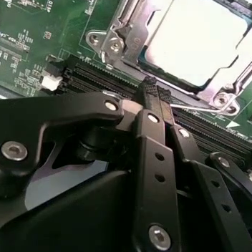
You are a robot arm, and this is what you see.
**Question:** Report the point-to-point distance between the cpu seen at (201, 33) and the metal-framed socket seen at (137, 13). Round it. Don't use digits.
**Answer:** three centimetres

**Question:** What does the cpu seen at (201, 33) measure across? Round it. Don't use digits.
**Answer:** four centimetres

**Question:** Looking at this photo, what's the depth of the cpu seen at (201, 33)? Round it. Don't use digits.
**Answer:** fourteen centimetres

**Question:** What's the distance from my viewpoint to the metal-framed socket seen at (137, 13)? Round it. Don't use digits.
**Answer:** fourteen centimetres

